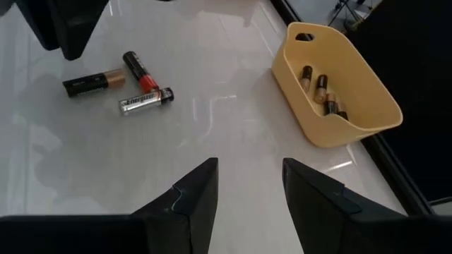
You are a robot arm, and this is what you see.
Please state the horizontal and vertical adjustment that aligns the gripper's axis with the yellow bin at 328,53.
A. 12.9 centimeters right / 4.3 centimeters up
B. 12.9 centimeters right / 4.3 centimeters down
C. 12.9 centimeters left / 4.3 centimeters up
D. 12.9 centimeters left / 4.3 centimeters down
A
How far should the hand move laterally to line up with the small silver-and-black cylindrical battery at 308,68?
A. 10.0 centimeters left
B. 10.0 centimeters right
B
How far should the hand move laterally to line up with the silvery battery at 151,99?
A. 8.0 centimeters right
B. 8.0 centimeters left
B
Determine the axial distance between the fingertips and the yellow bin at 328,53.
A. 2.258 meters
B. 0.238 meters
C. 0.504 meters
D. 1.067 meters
B
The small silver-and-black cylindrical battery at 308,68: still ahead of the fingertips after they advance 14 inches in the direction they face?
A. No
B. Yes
A
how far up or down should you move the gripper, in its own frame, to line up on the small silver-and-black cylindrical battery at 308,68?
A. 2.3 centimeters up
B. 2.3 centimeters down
A
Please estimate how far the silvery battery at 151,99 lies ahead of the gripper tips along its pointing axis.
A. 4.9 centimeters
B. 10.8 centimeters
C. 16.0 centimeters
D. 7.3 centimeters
B
